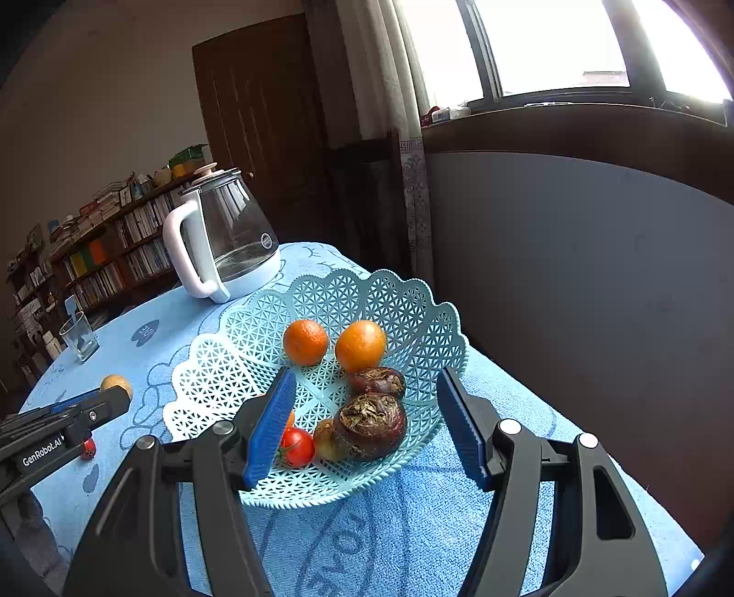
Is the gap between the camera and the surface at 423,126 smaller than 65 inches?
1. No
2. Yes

2.

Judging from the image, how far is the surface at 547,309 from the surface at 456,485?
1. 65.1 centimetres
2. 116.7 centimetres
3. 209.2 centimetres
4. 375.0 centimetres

1.

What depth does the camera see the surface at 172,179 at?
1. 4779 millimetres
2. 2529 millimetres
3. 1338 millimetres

3.

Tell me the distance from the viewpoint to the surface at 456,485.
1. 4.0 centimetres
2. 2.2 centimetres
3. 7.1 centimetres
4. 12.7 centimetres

4.

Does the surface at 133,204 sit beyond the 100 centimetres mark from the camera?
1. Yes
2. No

1.

